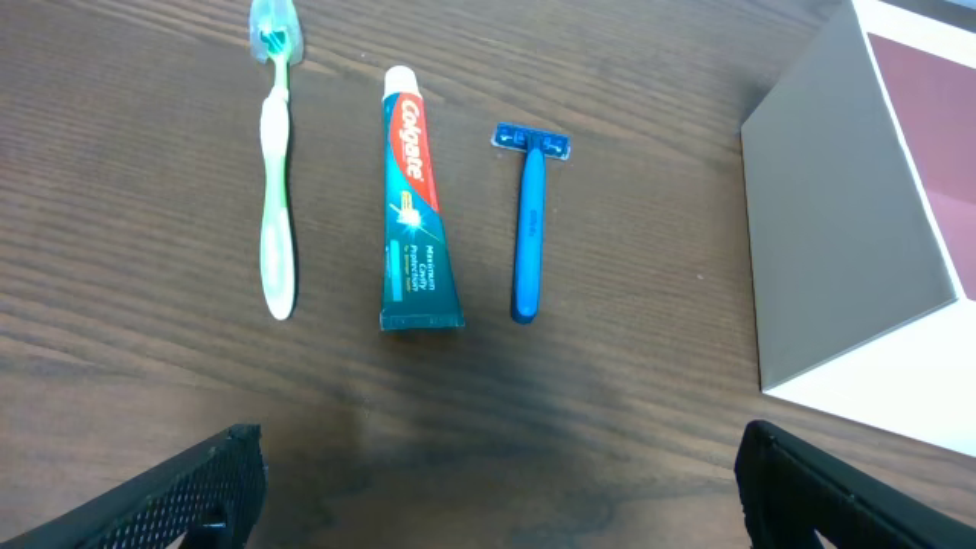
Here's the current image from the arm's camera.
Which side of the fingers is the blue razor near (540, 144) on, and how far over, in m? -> right 0.027 m
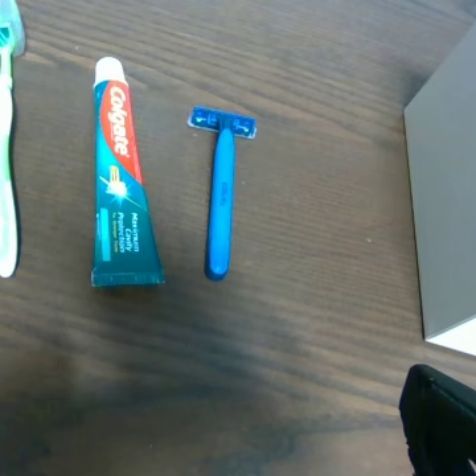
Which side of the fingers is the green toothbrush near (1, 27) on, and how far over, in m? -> left 0.113 m
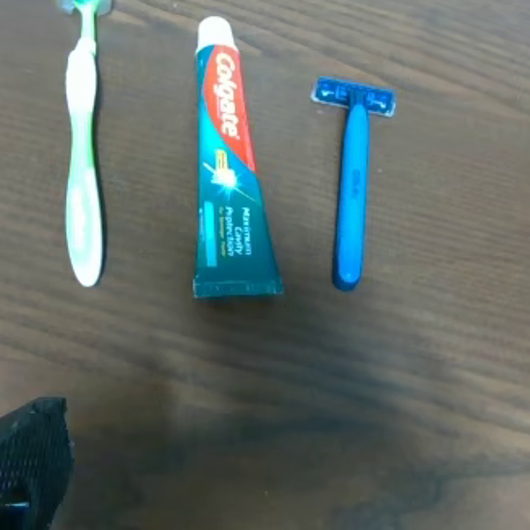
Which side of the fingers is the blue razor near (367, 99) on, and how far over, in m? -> right 0.029 m
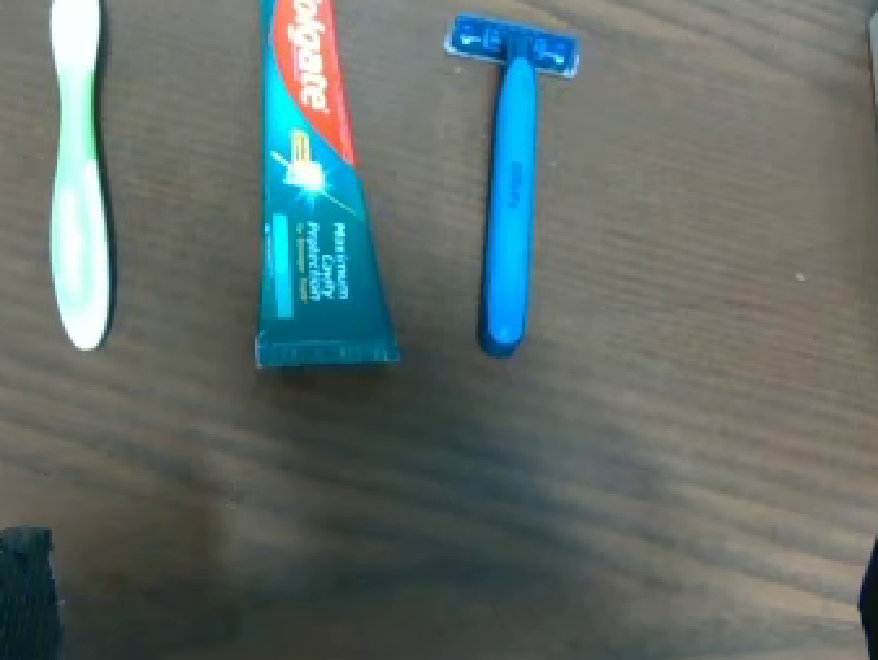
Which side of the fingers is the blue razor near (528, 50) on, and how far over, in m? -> right 0.027 m
